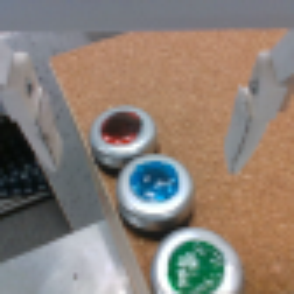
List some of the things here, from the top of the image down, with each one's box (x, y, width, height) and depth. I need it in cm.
1. silver tin with red top: [91, 105, 67, 63], 35.5 cm
2. black keyboard: [0, 116, 52, 98], 181.4 cm
3. silver tin with blue top: [116, 154, 76, 77], 30.6 cm
4. silver tin with green top: [150, 228, 92, 66], 27.2 cm

